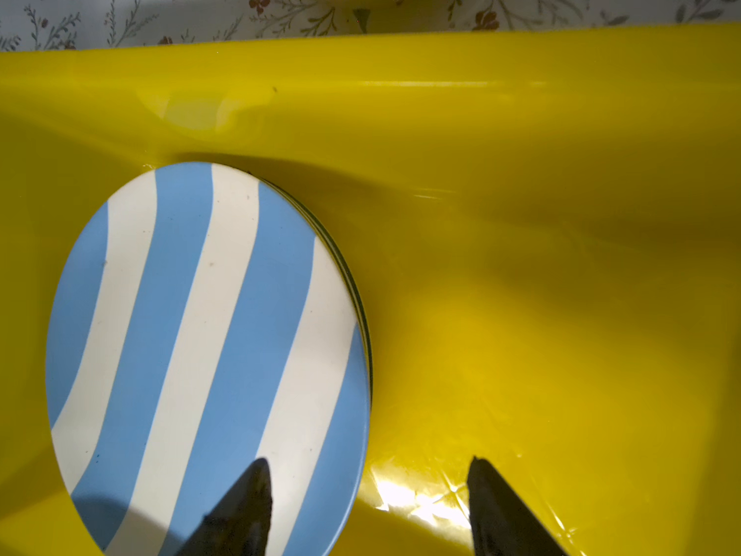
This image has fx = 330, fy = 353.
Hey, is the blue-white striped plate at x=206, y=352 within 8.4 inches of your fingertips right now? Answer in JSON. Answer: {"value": true}
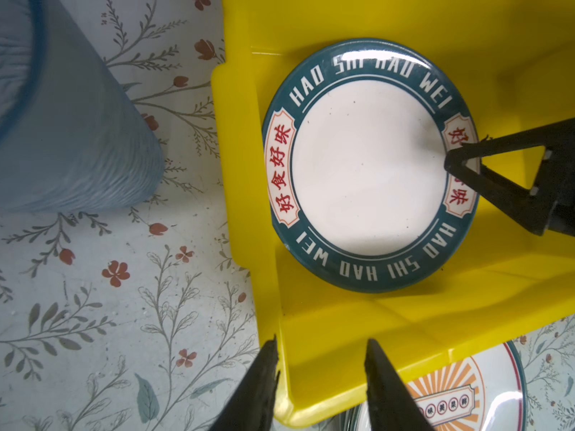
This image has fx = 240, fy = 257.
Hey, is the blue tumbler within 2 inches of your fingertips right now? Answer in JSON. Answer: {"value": false}
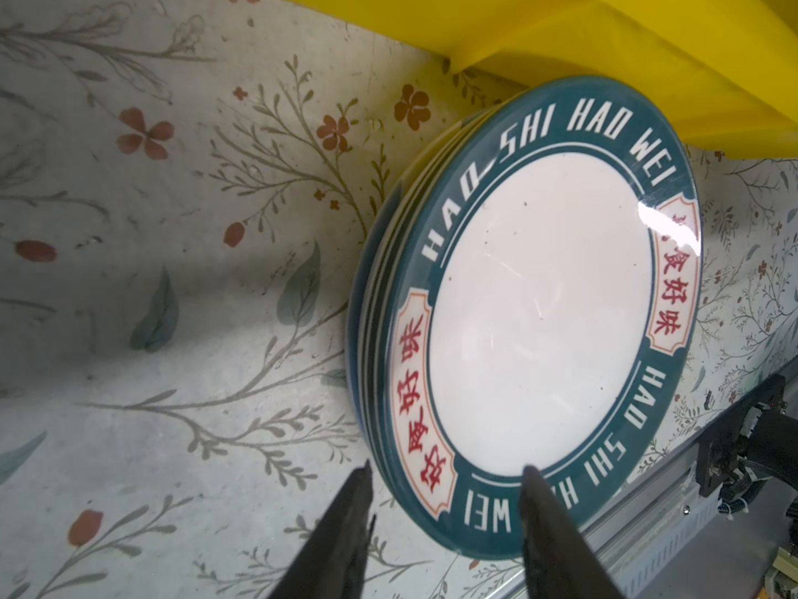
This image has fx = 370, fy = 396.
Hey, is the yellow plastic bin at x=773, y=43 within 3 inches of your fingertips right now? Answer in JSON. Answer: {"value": false}
